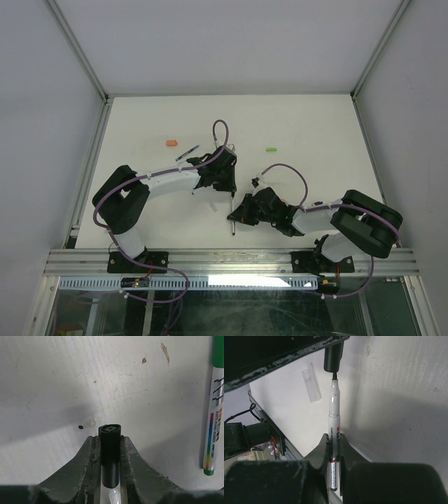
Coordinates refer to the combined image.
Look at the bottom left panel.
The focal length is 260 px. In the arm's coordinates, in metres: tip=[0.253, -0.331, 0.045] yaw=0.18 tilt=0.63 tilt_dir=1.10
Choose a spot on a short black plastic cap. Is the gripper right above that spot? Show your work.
Short black plastic cap: at (109, 431)
Where the gripper would land: (95, 423)
Gap right in the picture ≈ -0.006 m, after correcting for the viewing angle (in raw pixels, the point is right of the landing spot)
Gap up in the picture ≈ 0.013 m, after correcting for the viewing angle (in raw pixels, the point is below the landing spot)
Picture right, in the arm's axes = (cos(yaw), sin(yaw)) = (cos(0.18), sin(0.18)) = (0.984, 0.179)
Picture up, in the arm's axes = (-sin(yaw), cos(yaw)) = (-0.179, 0.984)
Move = gap right · picture right + gap up · picture up = -0.006 · (0.984, 0.179) + 0.013 · (-0.179, 0.984) = (-0.008, 0.012) m
Target = tip + move = (0.253, -0.331) + (-0.008, 0.012) = (0.245, -0.319) m
Distance to move = √((-0.008)² + 0.012²) = 0.014 m
Lined up (within 0.02 m)? 0.014 < 0.02, so yes
